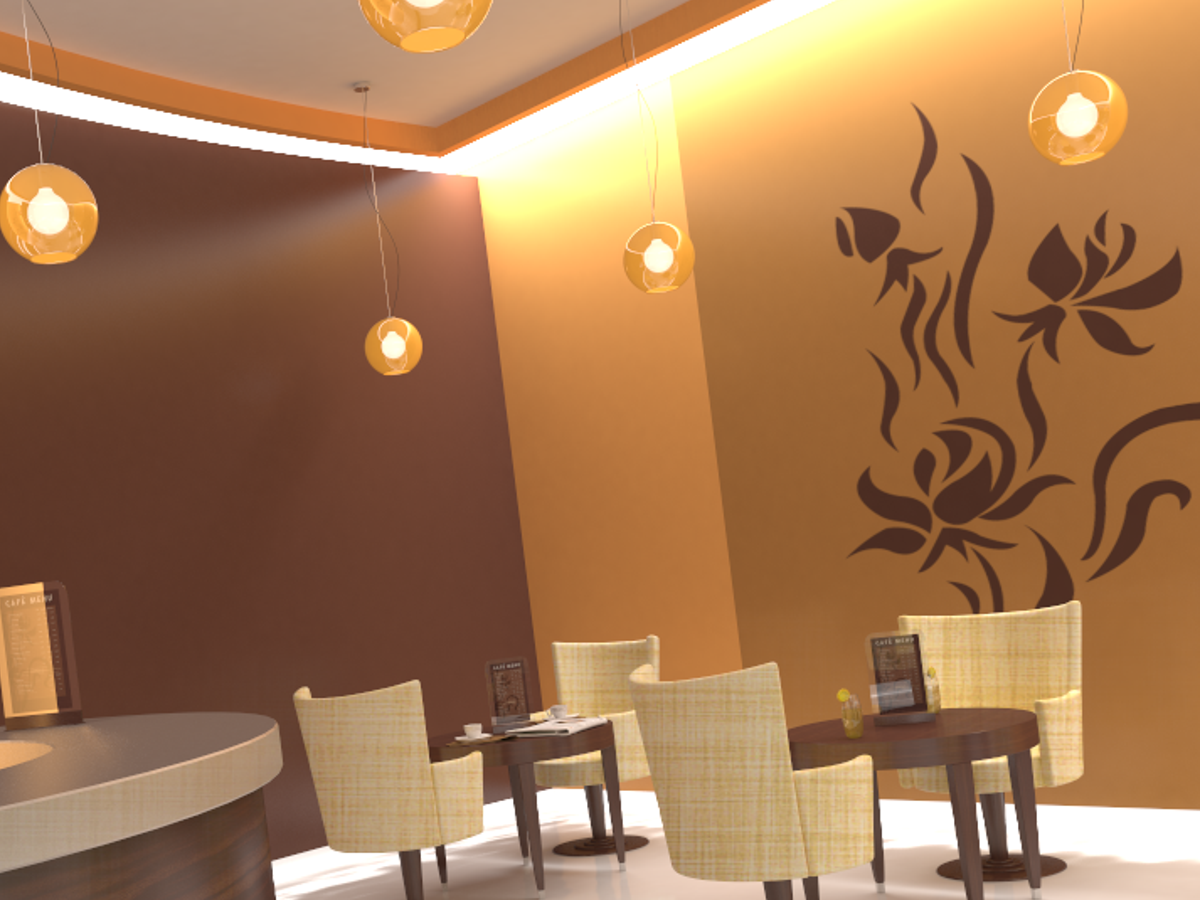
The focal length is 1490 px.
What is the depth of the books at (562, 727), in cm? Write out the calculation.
Opposite edges: (506, 731), (606, 723)
Real size ~ 44.1 cm
Apparent size = sqrt((606 - 506)**2 + (731 - 723)**2) = 100 px
Distance = focal length * real size / apparent size = 1490 * 44.1 / 100 = 657.1 cm
